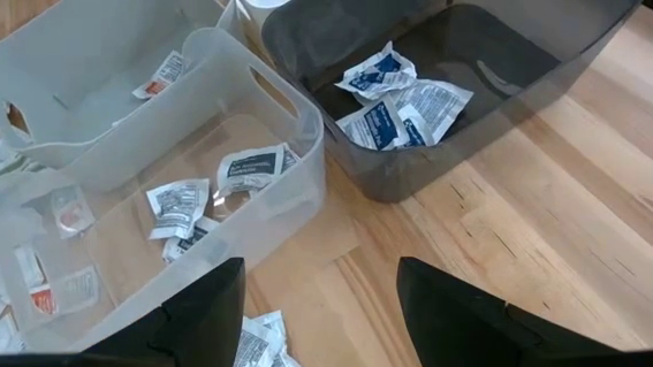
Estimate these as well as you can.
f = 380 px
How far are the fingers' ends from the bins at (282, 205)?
About 118 mm.
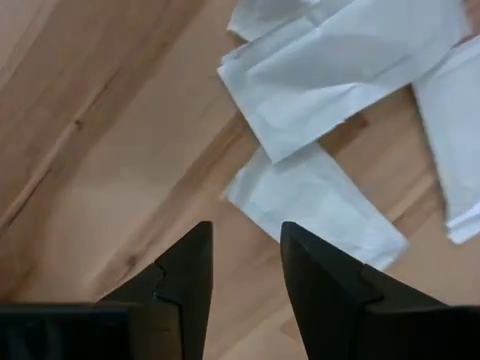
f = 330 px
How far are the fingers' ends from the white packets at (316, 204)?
About 40 mm.
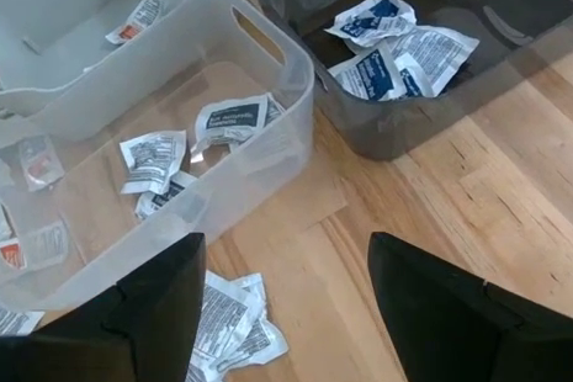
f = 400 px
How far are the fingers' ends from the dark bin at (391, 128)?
About 131 mm.
